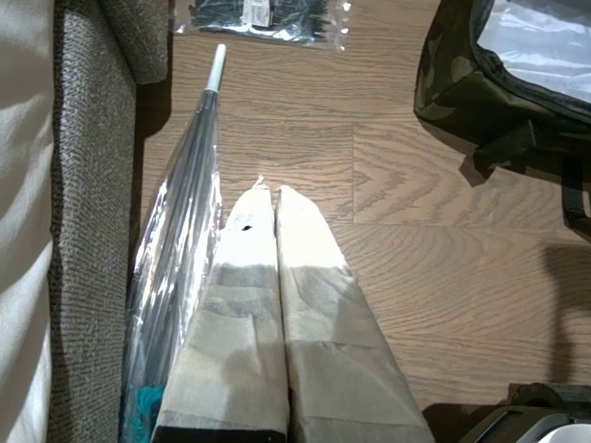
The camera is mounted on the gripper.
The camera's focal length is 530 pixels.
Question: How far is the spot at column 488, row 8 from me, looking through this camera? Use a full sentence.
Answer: From where the picture was taken, the spot at column 488, row 8 is about 601mm away.

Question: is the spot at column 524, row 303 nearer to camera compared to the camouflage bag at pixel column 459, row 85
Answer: nope

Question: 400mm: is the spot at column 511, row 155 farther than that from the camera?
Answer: yep

